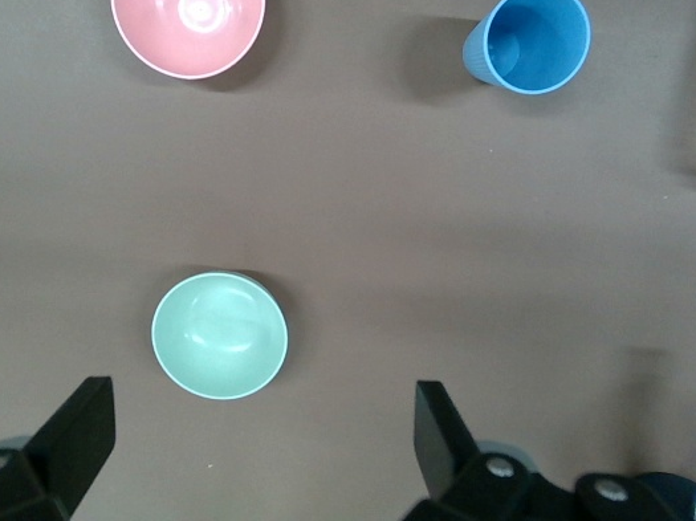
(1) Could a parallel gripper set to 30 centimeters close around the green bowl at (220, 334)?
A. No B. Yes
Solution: B
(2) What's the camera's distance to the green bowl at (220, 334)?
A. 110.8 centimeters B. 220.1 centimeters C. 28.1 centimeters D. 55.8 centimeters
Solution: D
